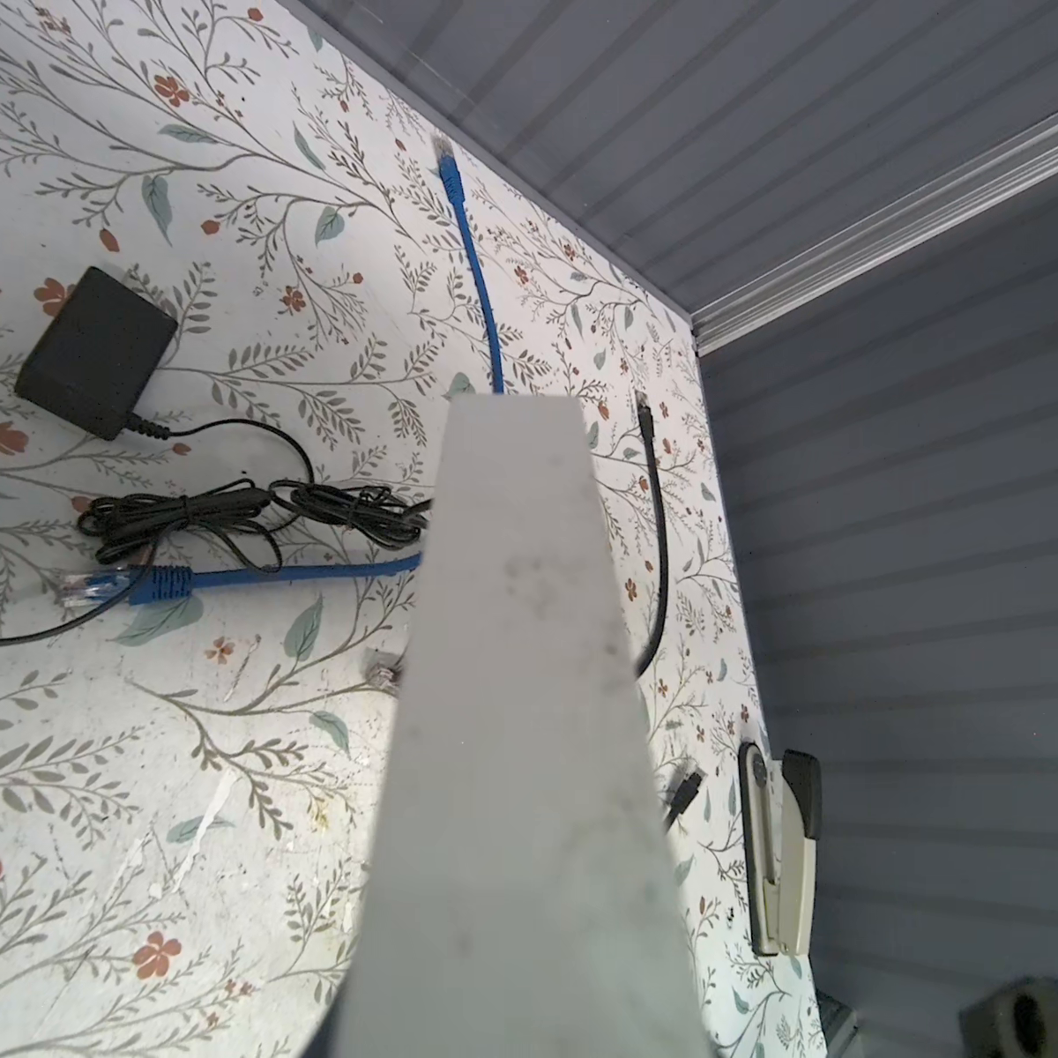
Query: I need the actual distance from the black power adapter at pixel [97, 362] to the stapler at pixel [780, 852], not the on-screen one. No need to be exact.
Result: about 22 in
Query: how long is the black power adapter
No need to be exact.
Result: about 2 in
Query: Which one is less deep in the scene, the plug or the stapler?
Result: the plug
